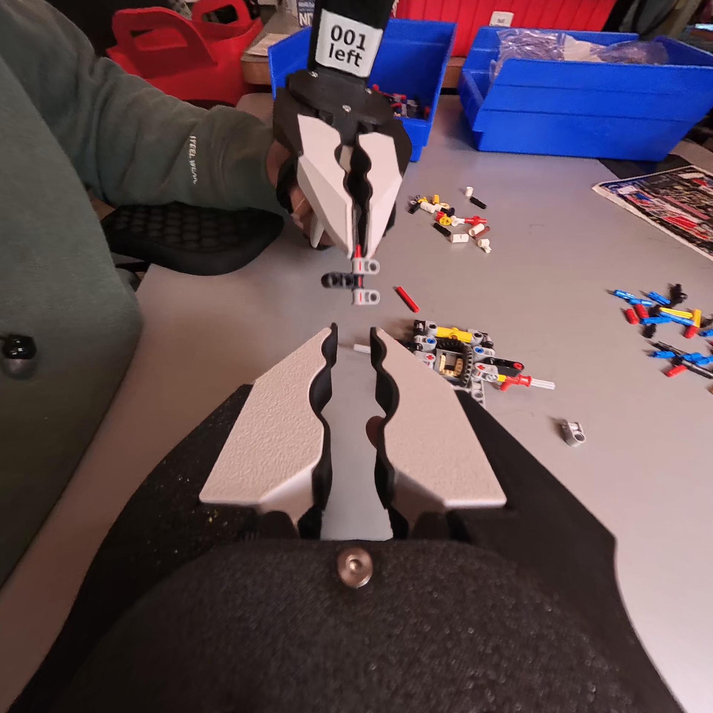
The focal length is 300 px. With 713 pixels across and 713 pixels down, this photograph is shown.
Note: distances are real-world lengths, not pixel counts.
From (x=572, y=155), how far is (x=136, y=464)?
62.9 centimetres

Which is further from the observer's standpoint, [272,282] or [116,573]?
[272,282]

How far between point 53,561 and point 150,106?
1.174 feet

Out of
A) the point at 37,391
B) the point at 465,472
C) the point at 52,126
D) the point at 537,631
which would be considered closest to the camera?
the point at 537,631

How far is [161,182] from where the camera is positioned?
0.960 ft

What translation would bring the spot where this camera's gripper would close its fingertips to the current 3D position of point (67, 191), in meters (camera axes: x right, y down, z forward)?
(-0.193, -0.096, 0.047)

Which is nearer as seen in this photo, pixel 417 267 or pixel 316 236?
pixel 316 236

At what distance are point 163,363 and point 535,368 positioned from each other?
27.4cm

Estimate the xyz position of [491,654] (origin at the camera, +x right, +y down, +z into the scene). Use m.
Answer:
(0.018, 0.041, 0.041)

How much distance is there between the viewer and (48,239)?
183mm

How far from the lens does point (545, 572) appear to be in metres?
0.052

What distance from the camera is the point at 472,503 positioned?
0.063 meters

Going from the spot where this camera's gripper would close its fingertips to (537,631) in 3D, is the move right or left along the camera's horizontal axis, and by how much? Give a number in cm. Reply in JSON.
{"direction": "right", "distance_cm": 2.6}

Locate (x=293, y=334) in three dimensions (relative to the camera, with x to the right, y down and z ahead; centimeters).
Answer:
(-5.0, -1.8, 23.7)

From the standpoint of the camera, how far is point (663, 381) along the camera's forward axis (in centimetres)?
21.9

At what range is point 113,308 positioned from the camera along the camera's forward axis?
0.699ft

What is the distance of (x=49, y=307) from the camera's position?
0.577 ft

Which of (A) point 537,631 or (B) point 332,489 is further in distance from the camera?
(B) point 332,489

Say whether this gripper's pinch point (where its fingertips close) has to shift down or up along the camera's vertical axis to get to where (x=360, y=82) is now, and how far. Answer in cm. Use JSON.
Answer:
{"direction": "up", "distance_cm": 18.5}

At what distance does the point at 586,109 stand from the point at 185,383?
0.568 metres

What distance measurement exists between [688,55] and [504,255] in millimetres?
454

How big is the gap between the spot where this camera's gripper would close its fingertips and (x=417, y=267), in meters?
0.163

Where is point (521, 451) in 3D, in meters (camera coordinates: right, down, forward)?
(0.041, 0.024, 0.074)

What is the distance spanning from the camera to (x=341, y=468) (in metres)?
0.179

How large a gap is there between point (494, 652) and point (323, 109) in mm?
250

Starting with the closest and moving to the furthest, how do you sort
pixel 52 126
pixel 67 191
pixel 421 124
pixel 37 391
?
pixel 37 391 < pixel 67 191 < pixel 52 126 < pixel 421 124

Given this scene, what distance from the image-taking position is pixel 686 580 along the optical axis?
0.494 ft
